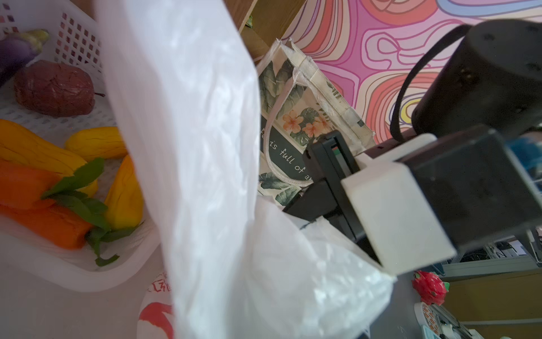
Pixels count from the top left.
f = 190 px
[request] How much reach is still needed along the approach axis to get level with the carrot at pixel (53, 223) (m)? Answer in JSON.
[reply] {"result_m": 0.101}
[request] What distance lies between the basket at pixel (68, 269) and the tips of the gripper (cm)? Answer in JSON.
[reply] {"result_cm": 17.9}
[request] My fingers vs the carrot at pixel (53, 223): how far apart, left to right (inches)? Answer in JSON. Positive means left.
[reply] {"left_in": 9.3}
